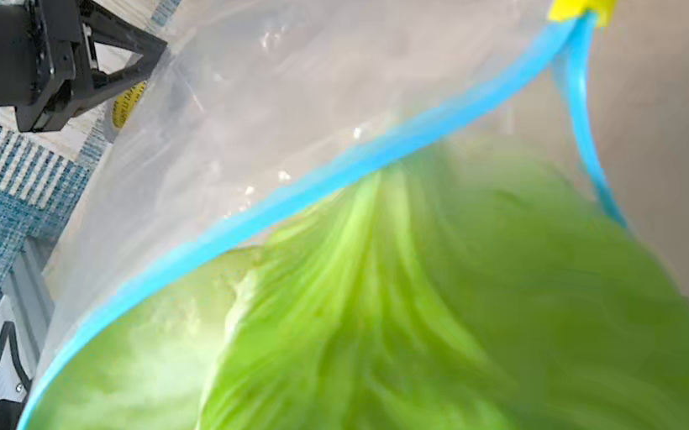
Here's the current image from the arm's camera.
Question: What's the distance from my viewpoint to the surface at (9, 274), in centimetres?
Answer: 65.3 centimetres.

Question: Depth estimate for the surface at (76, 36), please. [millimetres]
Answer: The camera is 298 millimetres from the surface at (76, 36).

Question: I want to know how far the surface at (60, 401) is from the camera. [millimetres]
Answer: Somewhere near 111 millimetres.

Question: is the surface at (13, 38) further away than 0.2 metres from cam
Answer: Yes

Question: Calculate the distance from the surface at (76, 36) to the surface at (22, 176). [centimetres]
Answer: 41.1 centimetres or so.

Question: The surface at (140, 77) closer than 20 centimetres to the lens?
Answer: No

